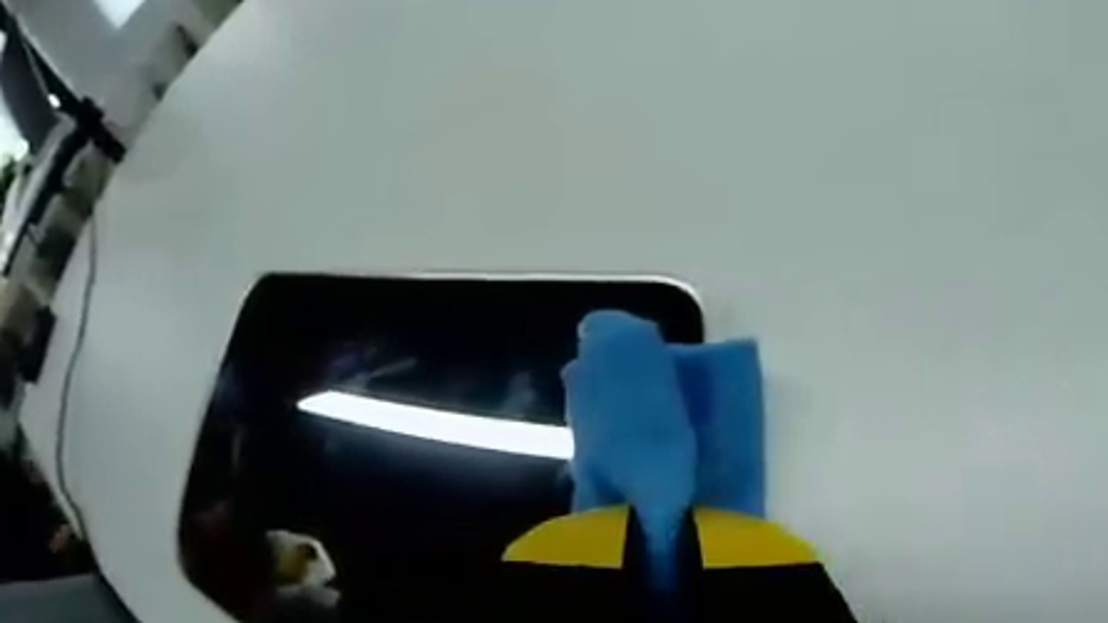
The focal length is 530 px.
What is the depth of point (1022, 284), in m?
0.138
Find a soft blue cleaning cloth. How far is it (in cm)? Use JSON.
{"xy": [669, 425], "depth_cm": 10.8}
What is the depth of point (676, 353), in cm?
12.0
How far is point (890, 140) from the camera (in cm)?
17.8
